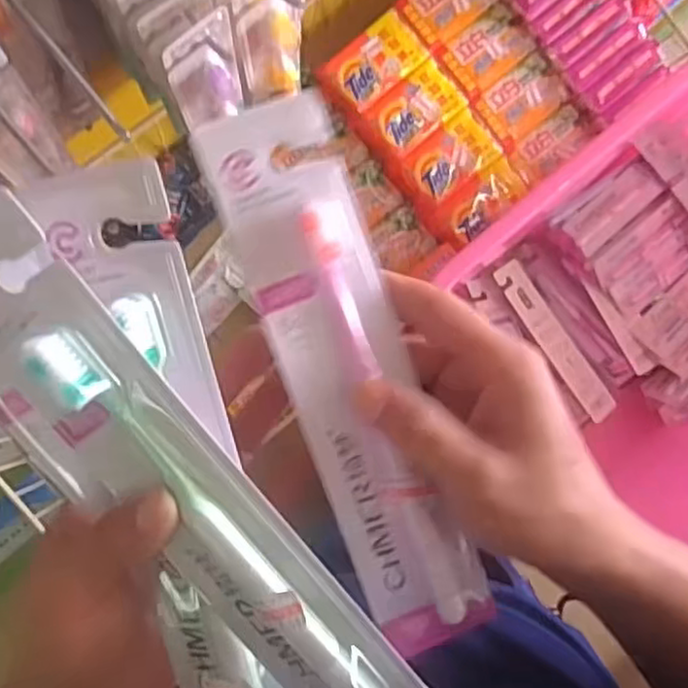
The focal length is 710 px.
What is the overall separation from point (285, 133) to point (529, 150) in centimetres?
61.3

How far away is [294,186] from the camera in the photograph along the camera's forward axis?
28.3 cm

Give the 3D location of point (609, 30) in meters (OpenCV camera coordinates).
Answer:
(0.314, -0.370, 0.834)

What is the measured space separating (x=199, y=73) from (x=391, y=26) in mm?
431

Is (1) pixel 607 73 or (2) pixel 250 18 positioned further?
(1) pixel 607 73

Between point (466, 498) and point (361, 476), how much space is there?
0.05 meters

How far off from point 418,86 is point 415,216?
145 millimetres

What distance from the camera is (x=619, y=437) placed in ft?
3.17

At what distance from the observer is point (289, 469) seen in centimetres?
33.2

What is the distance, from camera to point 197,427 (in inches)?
9.10

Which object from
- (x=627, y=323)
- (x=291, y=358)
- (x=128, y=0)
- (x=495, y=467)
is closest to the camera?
(x=495, y=467)

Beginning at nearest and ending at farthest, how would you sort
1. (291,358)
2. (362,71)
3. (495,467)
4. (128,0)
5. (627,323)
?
(495,467)
(291,358)
(128,0)
(362,71)
(627,323)

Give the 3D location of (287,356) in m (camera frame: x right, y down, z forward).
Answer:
(-0.023, 0.005, 0.286)

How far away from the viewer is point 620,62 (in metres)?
0.83

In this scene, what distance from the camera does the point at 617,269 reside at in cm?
91.4

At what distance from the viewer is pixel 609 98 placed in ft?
2.71

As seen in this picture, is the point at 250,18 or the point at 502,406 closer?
the point at 502,406

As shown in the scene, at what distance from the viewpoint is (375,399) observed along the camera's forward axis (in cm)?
27.5

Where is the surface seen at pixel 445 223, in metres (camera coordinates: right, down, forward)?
(0.115, -0.138, 0.802)

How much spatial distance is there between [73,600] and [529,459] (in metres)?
0.17

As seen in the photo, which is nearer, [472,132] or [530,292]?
[472,132]

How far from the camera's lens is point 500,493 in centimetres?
25.8

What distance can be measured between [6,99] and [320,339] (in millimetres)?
263
